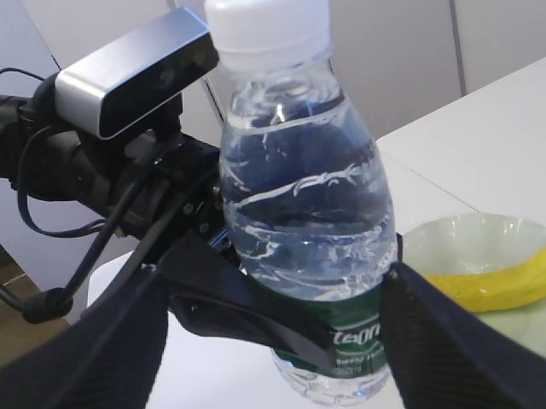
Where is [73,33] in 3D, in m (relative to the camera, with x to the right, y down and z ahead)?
(-0.536, -0.413, 1.126)

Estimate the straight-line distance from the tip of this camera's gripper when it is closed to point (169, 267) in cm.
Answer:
8.2

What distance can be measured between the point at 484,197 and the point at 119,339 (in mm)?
655

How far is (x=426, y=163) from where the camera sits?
2.519 ft

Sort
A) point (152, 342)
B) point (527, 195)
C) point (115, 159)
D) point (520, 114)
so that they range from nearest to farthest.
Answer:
point (152, 342)
point (115, 159)
point (527, 195)
point (520, 114)

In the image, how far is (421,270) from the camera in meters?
0.530

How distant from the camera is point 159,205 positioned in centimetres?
23.0

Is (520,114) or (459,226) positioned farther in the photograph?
(520,114)

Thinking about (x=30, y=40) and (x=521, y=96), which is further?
(x=30, y=40)

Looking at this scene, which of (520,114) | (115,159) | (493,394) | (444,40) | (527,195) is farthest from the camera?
(444,40)

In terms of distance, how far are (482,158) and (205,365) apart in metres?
0.557

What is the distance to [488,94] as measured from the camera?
91.1 cm

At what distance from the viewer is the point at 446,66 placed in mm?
1486

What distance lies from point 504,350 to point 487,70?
154.2 cm

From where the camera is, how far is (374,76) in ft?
4.781

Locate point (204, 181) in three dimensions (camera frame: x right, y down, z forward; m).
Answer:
(-0.040, -0.004, 0.238)

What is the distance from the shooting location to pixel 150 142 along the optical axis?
243 mm

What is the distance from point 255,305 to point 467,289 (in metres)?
0.373

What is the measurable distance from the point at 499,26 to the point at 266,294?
1.386 meters

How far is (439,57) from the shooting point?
1468 millimetres

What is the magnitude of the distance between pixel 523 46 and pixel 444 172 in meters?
0.753

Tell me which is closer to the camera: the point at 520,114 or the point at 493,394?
the point at 493,394

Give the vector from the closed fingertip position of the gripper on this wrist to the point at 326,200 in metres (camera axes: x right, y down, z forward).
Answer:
(0.020, -0.021, 0.028)

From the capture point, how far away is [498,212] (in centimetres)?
60.3

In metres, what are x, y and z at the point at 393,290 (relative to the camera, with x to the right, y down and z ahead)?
(0.030, 0.026, 0.107)

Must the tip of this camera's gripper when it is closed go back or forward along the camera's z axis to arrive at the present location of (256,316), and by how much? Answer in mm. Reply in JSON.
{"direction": "forward", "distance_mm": 54}

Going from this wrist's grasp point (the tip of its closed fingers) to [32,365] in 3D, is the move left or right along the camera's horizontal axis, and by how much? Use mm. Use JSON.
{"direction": "left", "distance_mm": 40}
